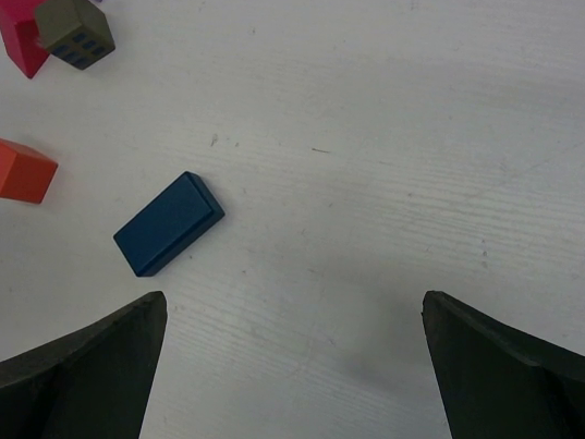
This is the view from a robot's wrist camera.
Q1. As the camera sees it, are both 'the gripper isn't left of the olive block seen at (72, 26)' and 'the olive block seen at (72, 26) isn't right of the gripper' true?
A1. yes

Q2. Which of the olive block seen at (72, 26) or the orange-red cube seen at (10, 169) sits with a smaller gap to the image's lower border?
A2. the orange-red cube

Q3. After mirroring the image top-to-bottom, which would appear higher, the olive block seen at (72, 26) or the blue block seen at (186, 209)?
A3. the blue block

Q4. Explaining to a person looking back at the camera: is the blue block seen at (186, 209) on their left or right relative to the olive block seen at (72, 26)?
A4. left

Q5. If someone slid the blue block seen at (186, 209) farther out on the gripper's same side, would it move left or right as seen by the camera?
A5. left

